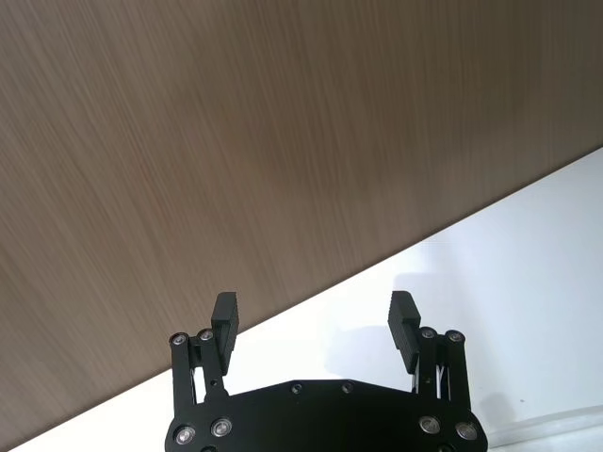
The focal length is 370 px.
> Measure the straight-line distance from pixel (539, 355) to pixel (294, 146).
(a) 826 millimeters
(b) 285 millimeters
(c) 485 millimeters
(d) 167 millimeters
b
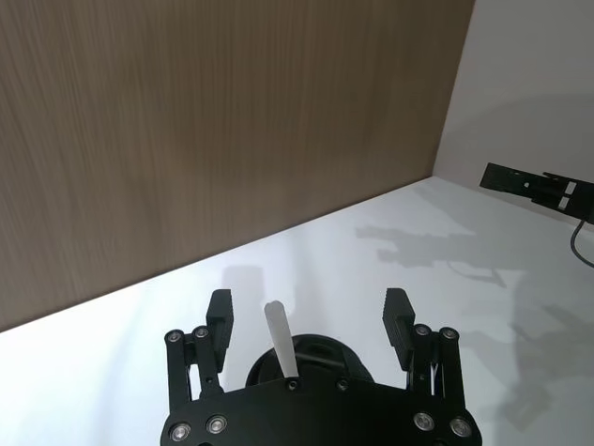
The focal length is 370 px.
> Measure the straight-line distance from pixel (181, 334) to pixel (519, 243).
(a) 1243 millimeters
(b) 169 millimeters
(c) 639 millimeters
(d) 328 millimeters
c
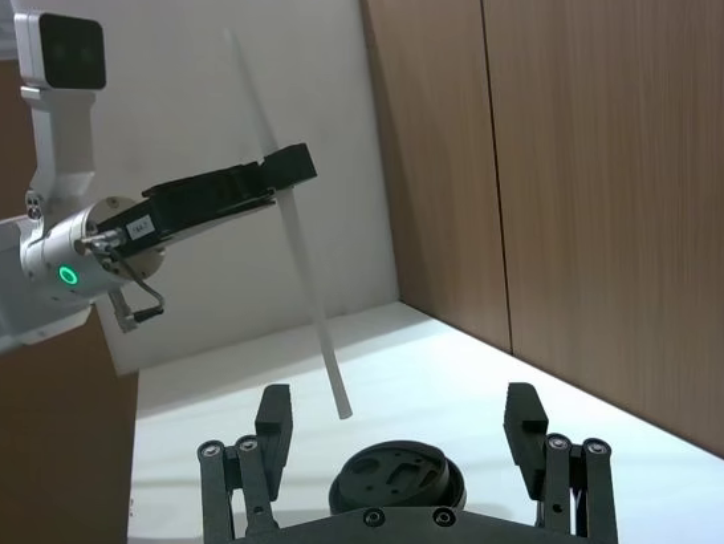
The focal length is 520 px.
> Measure the straight-line distance from pixel (501, 317) to pixel (28, 445).
(a) 1584 millimeters
(b) 777 millimeters
b
